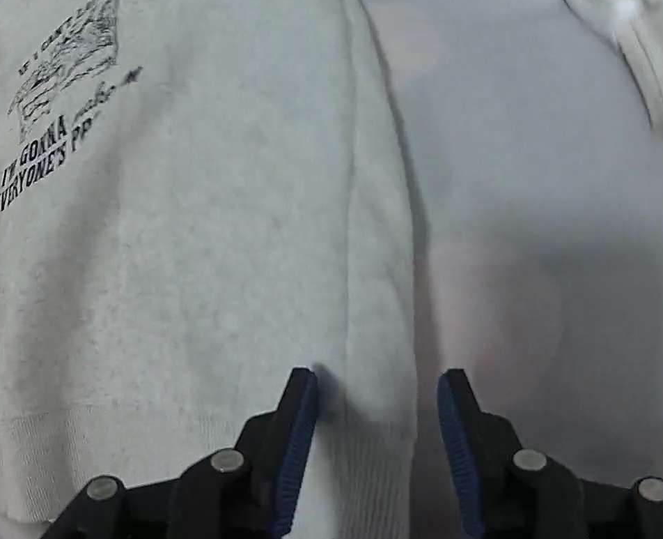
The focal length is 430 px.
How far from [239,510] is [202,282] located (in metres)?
0.129

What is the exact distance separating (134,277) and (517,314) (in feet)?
0.573

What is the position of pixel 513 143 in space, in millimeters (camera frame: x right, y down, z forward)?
(81, -57, 174)

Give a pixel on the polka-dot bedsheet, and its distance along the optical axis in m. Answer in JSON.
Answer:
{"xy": [558, 187], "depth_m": 0.164}

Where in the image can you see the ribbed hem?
(377,515)

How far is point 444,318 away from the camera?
0.168 metres

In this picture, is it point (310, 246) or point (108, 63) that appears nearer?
point (310, 246)

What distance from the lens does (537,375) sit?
0.497ft

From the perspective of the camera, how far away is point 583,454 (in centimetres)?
13.8

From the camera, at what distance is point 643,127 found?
15.4 centimetres

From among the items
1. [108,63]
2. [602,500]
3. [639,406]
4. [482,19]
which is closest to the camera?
[602,500]

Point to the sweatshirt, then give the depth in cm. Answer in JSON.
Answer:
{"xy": [161, 215], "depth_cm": 19.9}

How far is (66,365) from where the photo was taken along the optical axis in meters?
0.194

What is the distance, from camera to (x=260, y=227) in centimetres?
18.3

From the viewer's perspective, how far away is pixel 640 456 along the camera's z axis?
129mm

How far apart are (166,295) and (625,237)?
8.07 inches

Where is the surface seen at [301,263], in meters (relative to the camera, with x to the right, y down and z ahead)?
(-0.012, -0.002, 0.171)

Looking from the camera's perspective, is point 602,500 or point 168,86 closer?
point 602,500

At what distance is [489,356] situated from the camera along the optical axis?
0.522 feet
